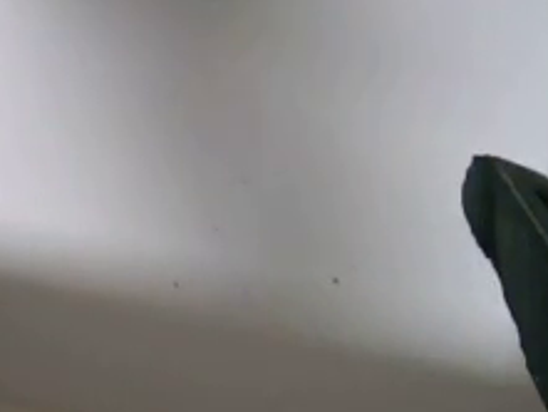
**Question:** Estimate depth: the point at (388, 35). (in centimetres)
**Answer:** 39.5 centimetres

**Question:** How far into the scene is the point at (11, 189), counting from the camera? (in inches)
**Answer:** 15.1 inches

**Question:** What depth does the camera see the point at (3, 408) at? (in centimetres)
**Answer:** 35.9 centimetres

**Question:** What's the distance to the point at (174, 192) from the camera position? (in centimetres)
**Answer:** 38.8 centimetres

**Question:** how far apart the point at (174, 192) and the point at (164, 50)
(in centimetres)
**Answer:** 6.9 centimetres

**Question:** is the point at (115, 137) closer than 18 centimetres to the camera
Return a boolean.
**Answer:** False

